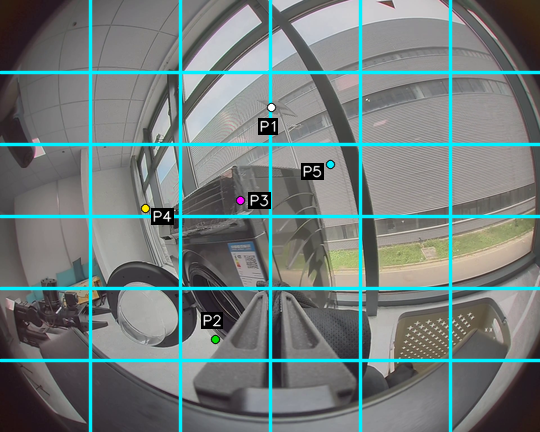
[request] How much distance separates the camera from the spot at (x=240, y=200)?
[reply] About 232 millimeters
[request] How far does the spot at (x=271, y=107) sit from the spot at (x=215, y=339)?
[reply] About 1413 millimeters
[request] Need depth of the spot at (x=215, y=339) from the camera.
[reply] About 611 millimeters
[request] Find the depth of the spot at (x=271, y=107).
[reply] About 819 millimeters
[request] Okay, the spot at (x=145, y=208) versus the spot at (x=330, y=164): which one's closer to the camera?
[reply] The spot at (x=330, y=164)
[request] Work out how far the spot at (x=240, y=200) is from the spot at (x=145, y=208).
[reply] About 4108 millimeters
